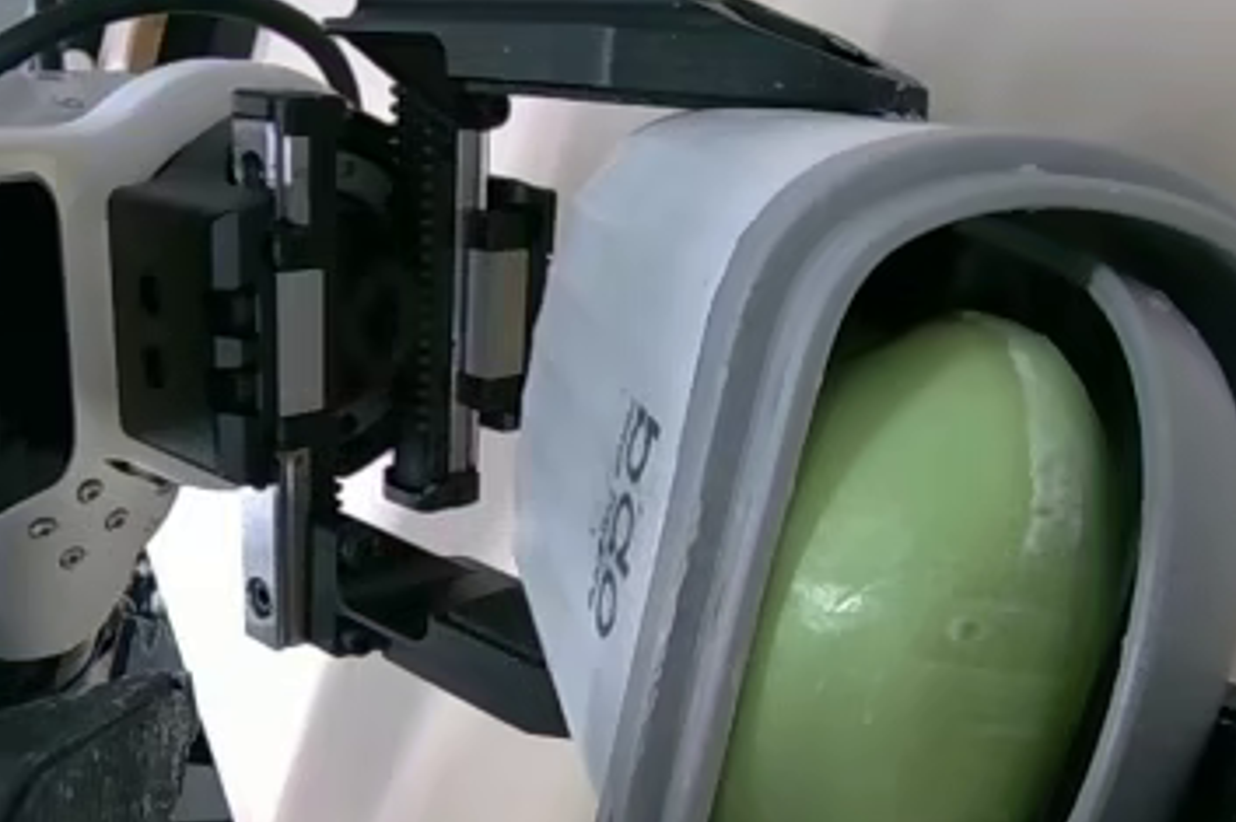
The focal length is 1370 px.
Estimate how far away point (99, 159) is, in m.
0.190
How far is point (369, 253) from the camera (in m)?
0.197
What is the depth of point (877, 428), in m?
0.079
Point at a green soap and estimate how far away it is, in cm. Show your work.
Position in the image: (943, 578)
Opposite edges: (766, 600), (1087, 688)
Apparent size = √((1087 − 766)² + (688 − 600)²) = 333 px
Actual size ≈ 1.9 cm
Depth = focal length × actual size / apparent size = 1370 × 1.9 / 333 = 7.8 cm
